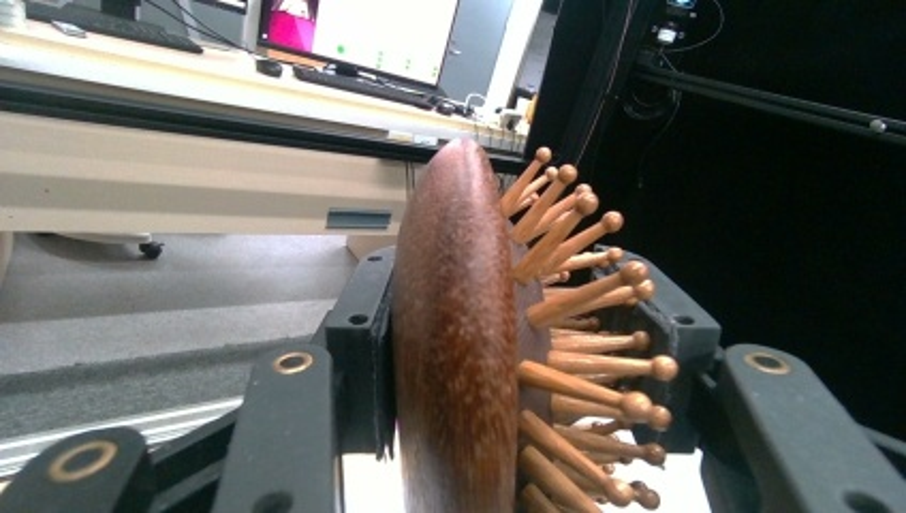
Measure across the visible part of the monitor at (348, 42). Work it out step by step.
Real size ≈ 62.2 cm
Endpoints: (257, 42), (447, 42)
Apparent size = 447 − 257 = 190 px
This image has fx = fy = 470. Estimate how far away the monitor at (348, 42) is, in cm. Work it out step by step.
Distance = focal length × real size ÷ apparent size = 470 × 62.2 ÷ 190 = 153.9 cm
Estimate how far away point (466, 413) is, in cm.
6.7
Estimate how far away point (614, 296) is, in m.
0.092
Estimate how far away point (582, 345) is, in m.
0.099
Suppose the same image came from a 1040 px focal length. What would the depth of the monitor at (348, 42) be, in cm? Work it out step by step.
Distance = focal length × real size ÷ apparent size = 1040 × 62.2 ÷ 190 = 340.5 cm
